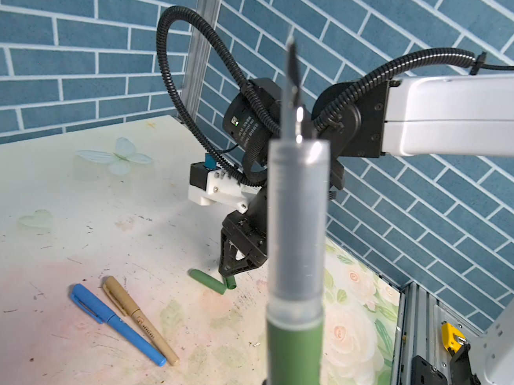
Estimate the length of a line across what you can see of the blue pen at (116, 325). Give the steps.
Physical size ~ 13.5 cm
Edges: (72, 289), (164, 365)
Size in the image = sqrt((164 - 72)**2 + (365 - 289)**2) = 119 px
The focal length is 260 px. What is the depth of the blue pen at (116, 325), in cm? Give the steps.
Depth = focal length * physical size / size in the image = 260 * 13.5 / 119 = 29.5 cm
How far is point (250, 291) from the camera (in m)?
0.429
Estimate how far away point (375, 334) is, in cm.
49.3
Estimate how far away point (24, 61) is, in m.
0.368
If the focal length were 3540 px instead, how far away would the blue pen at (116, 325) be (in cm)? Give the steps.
Depth = focal length * physical size / size in the image = 3540 * 13.5 / 119 = 401.6 cm
